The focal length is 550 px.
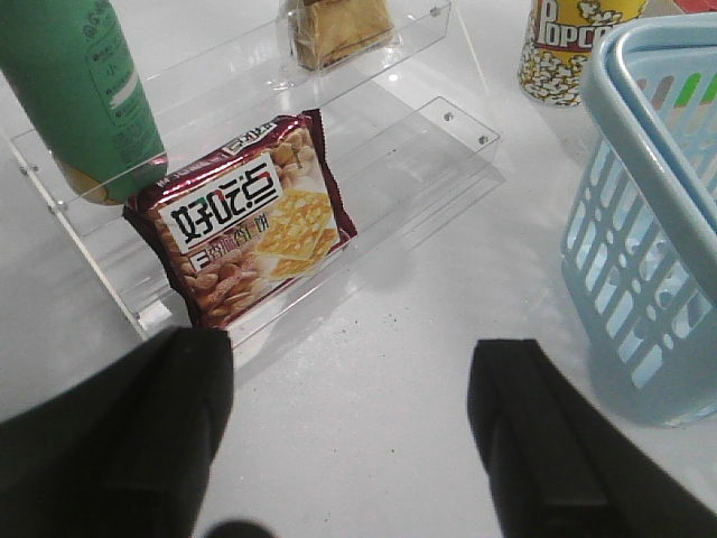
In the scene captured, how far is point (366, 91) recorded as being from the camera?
0.592m

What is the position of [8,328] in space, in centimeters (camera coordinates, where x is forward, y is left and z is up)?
(41.9, 26.6, -6.4)

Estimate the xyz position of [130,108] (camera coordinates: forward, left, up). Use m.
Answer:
(0.321, 0.133, 0.079)

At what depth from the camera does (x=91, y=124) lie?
1.021 feet

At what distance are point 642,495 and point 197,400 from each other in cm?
6.5

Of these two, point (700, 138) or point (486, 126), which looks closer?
point (700, 138)

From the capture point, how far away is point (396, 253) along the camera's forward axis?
0.464m

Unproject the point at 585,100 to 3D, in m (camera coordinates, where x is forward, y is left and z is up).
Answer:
(0.321, -0.131, 0.083)

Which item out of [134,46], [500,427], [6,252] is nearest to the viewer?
[500,427]

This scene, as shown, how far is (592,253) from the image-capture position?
0.394m

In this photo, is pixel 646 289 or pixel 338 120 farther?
pixel 338 120

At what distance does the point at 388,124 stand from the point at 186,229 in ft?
0.919

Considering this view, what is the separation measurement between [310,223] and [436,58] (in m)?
0.317

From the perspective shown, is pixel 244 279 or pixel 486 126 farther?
pixel 486 126

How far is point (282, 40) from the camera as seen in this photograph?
42.6 centimetres

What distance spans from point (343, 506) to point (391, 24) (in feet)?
1.157

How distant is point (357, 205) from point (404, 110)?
140mm

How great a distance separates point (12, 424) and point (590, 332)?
1.329 feet

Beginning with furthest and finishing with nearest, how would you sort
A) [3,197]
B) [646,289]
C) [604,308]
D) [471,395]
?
[3,197] → [604,308] → [646,289] → [471,395]

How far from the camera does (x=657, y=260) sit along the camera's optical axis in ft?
1.033

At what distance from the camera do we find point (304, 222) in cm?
40.6

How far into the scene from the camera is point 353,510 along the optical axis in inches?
13.63

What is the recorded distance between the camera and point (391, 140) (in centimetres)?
54.7
